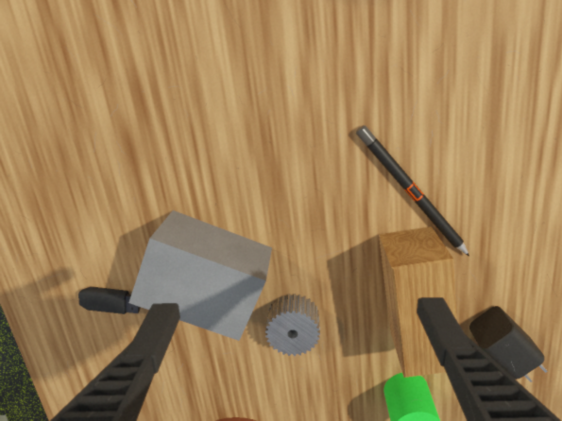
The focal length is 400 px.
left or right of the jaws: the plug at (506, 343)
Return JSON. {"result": "right"}
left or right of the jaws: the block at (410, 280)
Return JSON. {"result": "right"}
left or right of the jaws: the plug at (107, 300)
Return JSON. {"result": "left"}
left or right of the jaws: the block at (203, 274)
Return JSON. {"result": "left"}
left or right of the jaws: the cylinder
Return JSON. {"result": "right"}
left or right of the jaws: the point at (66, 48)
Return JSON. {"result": "left"}
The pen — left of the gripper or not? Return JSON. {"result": false}
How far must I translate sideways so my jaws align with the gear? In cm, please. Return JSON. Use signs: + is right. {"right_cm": -0.3}
